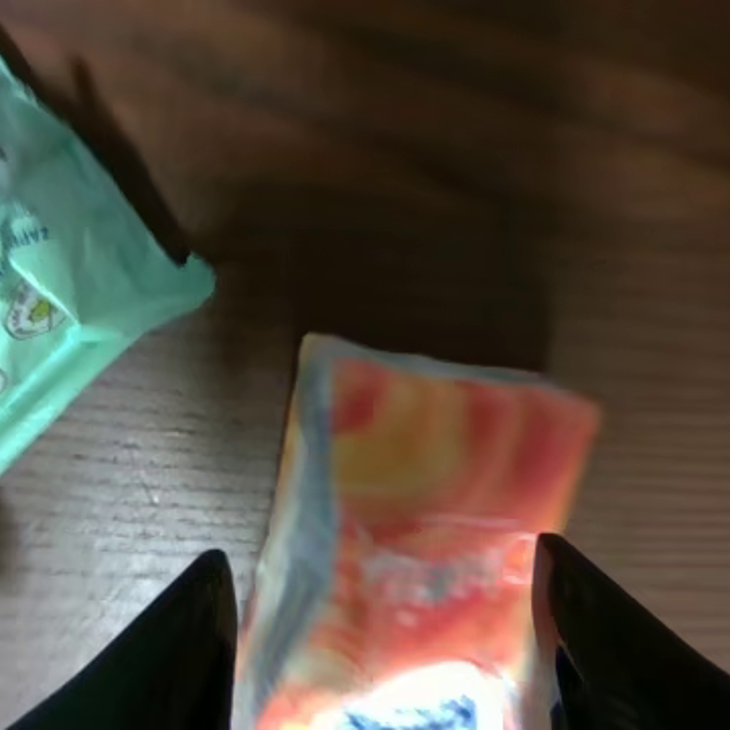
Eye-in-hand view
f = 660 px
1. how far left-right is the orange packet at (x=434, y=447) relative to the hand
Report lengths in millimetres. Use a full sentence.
The arm's lateral step to align the jaws with the orange packet at (x=434, y=447) is 12 mm to the right.
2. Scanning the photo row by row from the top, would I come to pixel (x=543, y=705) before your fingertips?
No.
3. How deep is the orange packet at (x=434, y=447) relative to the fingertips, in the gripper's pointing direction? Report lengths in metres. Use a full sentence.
In the gripper's forward direction, the gap from the tips to the orange packet at (x=434, y=447) measures 0.029 m.
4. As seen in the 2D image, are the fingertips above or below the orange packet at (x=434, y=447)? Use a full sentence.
The fingertips appear below the orange packet at (x=434, y=447) in the 2D image.
